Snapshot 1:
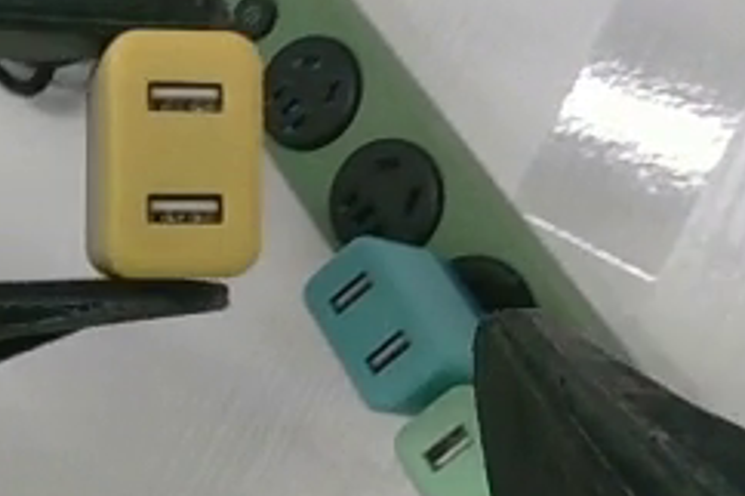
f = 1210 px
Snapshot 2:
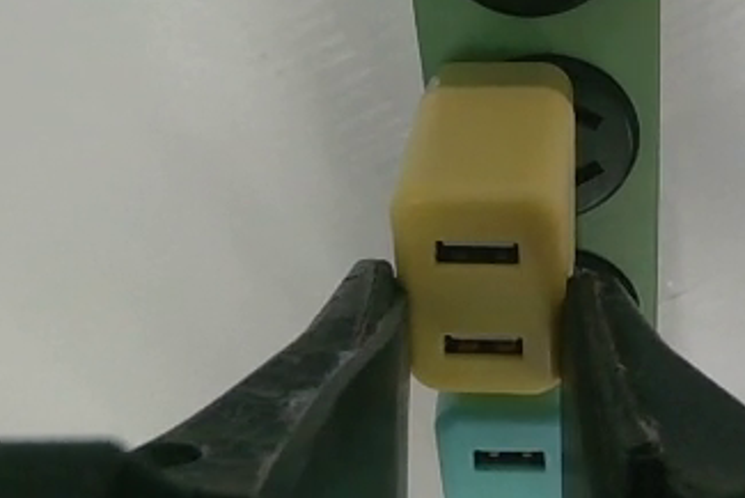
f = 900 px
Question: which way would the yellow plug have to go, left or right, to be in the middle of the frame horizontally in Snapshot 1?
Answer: right

